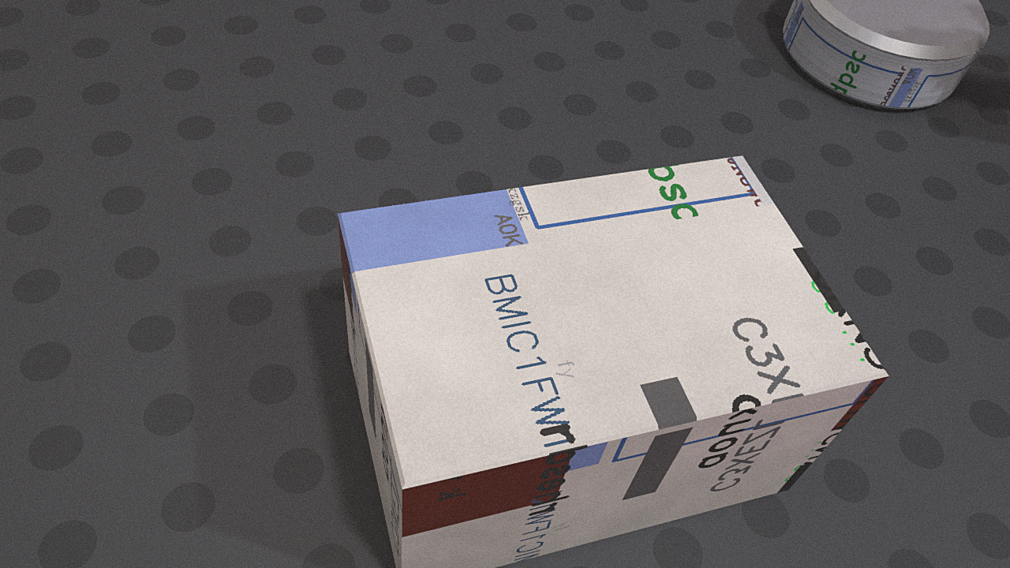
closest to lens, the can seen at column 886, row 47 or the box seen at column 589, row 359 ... the box
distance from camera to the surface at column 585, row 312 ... 20 centimetres
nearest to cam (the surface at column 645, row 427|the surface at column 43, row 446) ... the surface at column 645, row 427
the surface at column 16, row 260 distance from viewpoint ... 28 centimetres
